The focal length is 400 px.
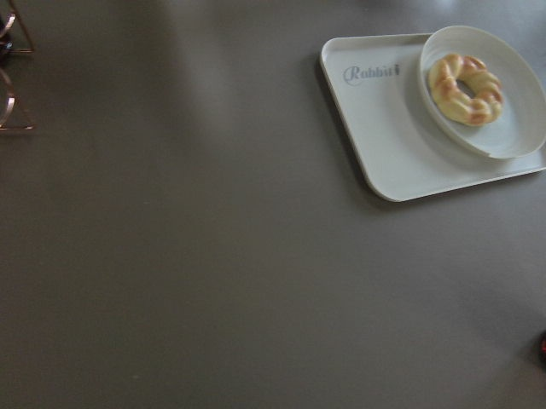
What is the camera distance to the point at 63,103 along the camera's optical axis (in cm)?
38.8

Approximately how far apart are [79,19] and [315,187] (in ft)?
1.012

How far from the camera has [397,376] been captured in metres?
0.393

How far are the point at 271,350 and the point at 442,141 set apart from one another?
330 millimetres

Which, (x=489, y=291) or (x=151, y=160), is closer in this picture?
(x=151, y=160)

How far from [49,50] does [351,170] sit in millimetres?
342

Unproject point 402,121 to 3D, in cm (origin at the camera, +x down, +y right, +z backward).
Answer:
(-10.6, 15.9, -49.1)

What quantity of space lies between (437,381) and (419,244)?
142 millimetres

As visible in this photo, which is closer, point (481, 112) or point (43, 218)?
point (43, 218)

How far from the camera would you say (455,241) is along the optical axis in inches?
18.11

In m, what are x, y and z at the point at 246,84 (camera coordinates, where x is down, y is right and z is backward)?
(-0.139, -0.031, -0.450)

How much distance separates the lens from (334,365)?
0.380 meters

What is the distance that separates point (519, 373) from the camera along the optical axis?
0.429m

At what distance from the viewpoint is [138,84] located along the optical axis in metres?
0.415

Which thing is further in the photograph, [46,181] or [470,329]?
[470,329]

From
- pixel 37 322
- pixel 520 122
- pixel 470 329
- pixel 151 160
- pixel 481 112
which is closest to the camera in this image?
pixel 37 322

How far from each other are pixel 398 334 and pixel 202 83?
338mm

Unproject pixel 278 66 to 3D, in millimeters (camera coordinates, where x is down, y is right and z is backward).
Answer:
(-166, 6, -470)

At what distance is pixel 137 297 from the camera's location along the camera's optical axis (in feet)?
1.158

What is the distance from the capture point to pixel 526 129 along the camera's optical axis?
53.5cm

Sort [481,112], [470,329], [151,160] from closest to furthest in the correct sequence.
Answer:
[151,160]
[470,329]
[481,112]

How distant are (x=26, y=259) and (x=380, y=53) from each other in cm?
46.3

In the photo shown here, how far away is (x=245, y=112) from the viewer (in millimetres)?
439
